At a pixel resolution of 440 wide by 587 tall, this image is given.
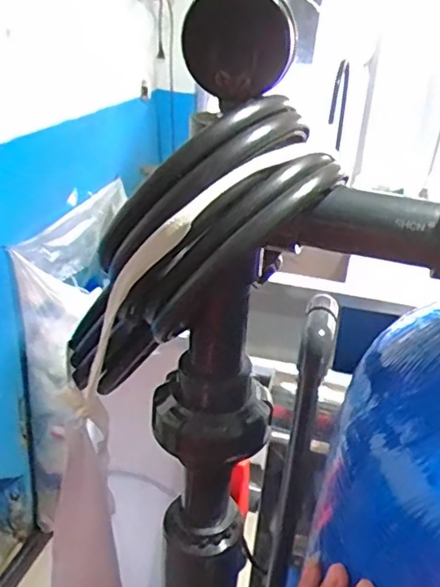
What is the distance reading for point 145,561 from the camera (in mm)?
581

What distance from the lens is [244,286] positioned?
31.4 cm

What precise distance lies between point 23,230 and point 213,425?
4.013 ft

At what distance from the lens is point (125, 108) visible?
169.4 centimetres

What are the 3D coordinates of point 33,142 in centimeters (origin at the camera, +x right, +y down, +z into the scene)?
(-43.2, -35.0, 133.7)

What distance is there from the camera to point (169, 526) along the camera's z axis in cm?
41.1

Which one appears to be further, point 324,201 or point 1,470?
point 1,470

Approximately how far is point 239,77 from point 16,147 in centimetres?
114.4

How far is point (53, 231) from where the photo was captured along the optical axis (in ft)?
5.04

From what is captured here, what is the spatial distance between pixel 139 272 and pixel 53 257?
1.40 meters

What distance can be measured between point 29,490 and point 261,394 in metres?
1.61

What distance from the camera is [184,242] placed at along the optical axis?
257 mm

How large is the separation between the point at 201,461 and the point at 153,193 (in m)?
0.18

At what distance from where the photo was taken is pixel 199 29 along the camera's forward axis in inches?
10.45

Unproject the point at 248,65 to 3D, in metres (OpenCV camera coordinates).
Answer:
(0.014, -0.107, 0.267)

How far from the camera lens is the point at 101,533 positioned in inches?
16.51

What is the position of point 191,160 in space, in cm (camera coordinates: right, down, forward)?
(-1.3, -5.9, 25.4)

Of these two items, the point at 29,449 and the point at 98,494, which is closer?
the point at 98,494

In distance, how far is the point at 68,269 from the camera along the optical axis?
1.68 meters

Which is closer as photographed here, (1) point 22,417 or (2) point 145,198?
(2) point 145,198

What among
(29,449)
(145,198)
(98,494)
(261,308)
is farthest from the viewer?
(29,449)

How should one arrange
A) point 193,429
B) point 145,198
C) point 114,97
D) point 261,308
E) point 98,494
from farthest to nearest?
point 114,97 → point 261,308 → point 98,494 → point 193,429 → point 145,198

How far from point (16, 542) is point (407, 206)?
1876 mm
